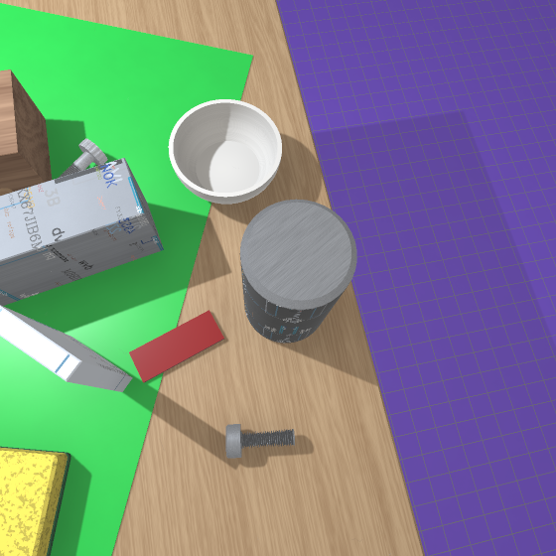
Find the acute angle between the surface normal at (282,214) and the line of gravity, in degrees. 0
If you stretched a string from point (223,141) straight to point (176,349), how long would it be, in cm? 19
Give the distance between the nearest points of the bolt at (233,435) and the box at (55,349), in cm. 8
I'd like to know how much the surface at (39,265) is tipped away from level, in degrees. 90
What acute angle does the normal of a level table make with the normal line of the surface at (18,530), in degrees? 0
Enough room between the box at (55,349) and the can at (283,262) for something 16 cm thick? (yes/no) No
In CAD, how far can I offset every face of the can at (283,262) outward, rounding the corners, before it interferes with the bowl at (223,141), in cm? 5
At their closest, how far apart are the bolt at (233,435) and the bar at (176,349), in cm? 6
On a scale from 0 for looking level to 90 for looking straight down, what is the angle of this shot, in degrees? 72
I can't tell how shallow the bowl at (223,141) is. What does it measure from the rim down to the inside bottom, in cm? 3
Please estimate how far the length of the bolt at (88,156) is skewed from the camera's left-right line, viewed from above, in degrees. 53
